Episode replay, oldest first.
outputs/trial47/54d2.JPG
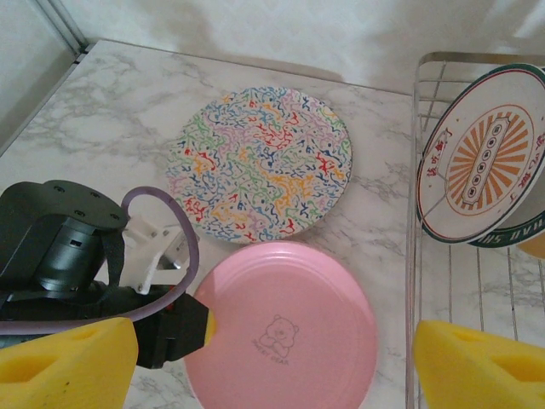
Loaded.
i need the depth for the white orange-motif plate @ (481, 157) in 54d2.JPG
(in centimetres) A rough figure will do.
The white orange-motif plate @ (481, 157) in 54d2.JPG sits 33 centimetres from the camera.

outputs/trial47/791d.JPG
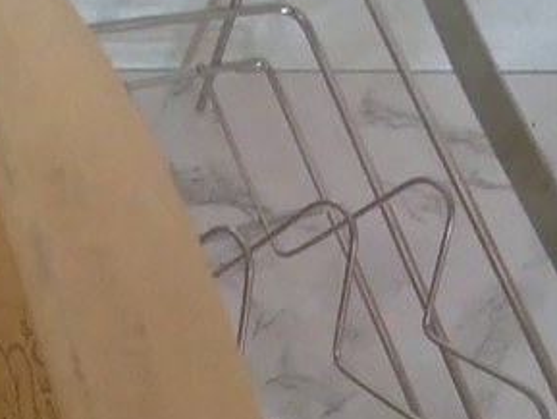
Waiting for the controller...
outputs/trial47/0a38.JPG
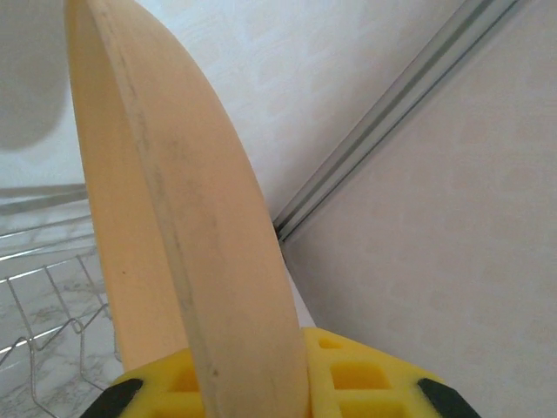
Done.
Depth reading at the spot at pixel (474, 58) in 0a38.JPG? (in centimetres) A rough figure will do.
The spot at pixel (474, 58) in 0a38.JPG lies at roughly 35 centimetres from the camera.

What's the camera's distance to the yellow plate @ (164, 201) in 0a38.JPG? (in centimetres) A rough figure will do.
By my estimate, the yellow plate @ (164, 201) in 0a38.JPG is 5 centimetres from the camera.

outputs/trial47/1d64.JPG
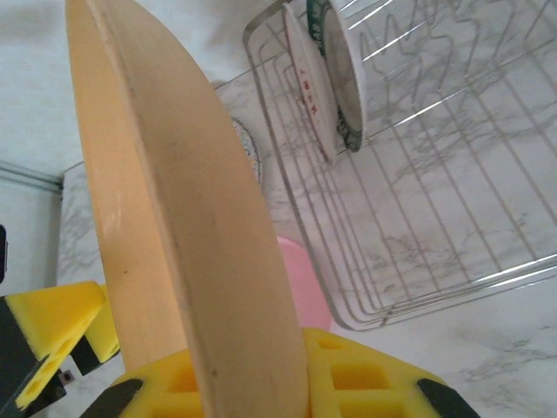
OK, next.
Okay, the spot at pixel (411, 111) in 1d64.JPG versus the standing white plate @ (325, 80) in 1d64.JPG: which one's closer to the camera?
Measured from the camera, the closer of the spot at pixel (411, 111) in 1d64.JPG and the standing white plate @ (325, 80) in 1d64.JPG is the standing white plate @ (325, 80) in 1d64.JPG.

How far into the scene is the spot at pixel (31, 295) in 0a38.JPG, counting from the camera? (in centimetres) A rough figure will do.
Looking through the camera, the spot at pixel (31, 295) in 0a38.JPG is about 33 centimetres away.

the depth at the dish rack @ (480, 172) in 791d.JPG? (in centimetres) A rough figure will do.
The photo places the dish rack @ (480, 172) in 791d.JPG at a depth of 35 centimetres.

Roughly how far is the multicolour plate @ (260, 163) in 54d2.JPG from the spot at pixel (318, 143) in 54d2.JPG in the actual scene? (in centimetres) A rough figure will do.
A straight line from the multicolour plate @ (260, 163) in 54d2.JPG to the spot at pixel (318, 143) in 54d2.JPG would be 9 centimetres long.

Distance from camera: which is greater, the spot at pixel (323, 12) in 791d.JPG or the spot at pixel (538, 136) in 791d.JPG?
Of the pair the spot at pixel (323, 12) in 791d.JPG and the spot at pixel (538, 136) in 791d.JPG, the one farther out is the spot at pixel (538, 136) in 791d.JPG.

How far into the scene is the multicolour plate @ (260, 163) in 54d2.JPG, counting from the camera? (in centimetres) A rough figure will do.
Measured from the camera, the multicolour plate @ (260, 163) in 54d2.JPG is 46 centimetres away.

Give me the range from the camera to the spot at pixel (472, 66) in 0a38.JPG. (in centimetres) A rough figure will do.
The z-distance from the camera to the spot at pixel (472, 66) in 0a38.JPG is 36 centimetres.

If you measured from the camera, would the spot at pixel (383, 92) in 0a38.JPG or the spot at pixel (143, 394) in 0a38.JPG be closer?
The nearer to the camera, of the spot at pixel (383, 92) in 0a38.JPG and the spot at pixel (143, 394) in 0a38.JPG, is the spot at pixel (143, 394) in 0a38.JPG.

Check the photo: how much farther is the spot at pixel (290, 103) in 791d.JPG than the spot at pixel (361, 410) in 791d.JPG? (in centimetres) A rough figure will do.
The depth of the spot at pixel (290, 103) in 791d.JPG exceeds that of the spot at pixel (361, 410) in 791d.JPG by 4 centimetres.

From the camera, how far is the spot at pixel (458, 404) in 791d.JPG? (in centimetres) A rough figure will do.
From the lens, the spot at pixel (458, 404) in 791d.JPG is about 30 centimetres away.

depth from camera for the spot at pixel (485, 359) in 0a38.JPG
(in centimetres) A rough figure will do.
The depth of the spot at pixel (485, 359) in 0a38.JPG is 38 centimetres.

